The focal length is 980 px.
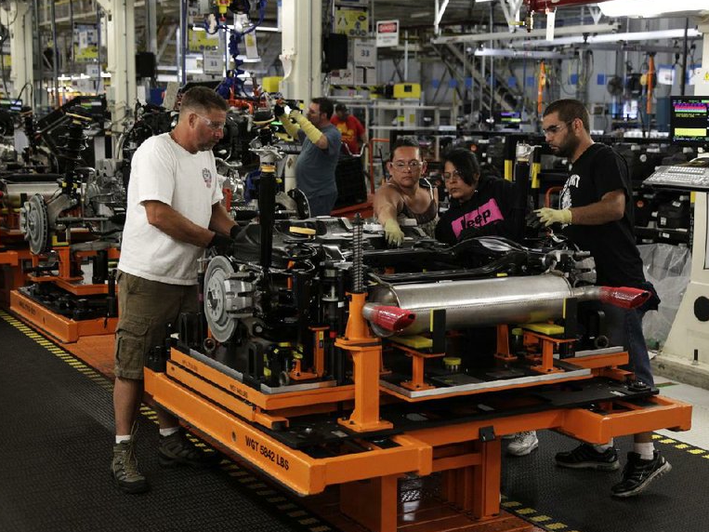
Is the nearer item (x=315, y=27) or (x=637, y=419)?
(x=637, y=419)

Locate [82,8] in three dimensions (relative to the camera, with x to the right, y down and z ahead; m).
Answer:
(-6.20, -5.85, 22.48)

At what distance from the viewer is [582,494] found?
469 cm

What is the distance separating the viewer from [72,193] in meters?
7.73

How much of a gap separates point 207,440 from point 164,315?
87 cm

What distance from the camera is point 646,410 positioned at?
406 centimetres

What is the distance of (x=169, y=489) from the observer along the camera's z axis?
4.69 metres

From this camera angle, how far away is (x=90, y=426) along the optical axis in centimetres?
573

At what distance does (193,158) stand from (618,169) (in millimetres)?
2054

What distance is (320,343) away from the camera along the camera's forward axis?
384 centimetres

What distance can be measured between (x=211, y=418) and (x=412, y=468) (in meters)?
0.95

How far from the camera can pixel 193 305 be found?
493 centimetres

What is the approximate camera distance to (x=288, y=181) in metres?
10.3

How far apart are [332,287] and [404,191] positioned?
178 cm

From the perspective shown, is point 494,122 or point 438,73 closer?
point 494,122

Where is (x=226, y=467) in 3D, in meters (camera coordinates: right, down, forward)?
(-0.66, 1.03, 5.03)

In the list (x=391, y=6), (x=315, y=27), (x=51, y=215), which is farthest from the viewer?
(x=391, y=6)

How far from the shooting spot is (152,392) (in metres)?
4.66

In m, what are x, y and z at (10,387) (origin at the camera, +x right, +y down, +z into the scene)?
(-2.30, 0.81, 6.59)

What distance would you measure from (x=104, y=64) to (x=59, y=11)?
880 centimetres

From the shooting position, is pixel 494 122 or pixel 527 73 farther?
pixel 527 73

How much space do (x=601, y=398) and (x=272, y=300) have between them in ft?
4.65

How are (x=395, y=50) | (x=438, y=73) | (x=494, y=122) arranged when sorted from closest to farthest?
1. (x=494, y=122)
2. (x=395, y=50)
3. (x=438, y=73)
